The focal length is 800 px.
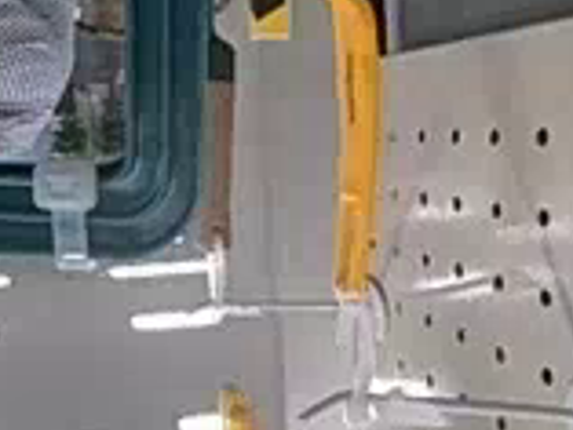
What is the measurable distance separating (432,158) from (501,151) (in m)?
0.052

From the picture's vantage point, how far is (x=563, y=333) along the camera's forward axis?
29.9 centimetres

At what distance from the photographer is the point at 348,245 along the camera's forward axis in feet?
0.811

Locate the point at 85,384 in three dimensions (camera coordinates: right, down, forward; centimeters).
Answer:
(-86.4, 73.2, 332.5)

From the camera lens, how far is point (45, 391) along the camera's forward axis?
3276 mm

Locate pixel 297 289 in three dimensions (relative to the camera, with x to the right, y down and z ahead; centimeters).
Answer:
(1.8, 19.7, 214.7)

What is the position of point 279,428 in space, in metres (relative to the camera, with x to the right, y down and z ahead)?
(-0.031, 0.605, 2.293)

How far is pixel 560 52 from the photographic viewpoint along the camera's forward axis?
0.948ft

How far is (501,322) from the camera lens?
1.097ft

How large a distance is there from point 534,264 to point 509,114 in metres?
0.057

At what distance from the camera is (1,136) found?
1075 mm

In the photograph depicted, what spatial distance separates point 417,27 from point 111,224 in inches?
14.36

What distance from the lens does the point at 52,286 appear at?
11.459 feet

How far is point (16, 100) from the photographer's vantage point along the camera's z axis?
105.1cm

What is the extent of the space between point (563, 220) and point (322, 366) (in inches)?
77.44

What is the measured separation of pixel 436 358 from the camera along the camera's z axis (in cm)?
38.8
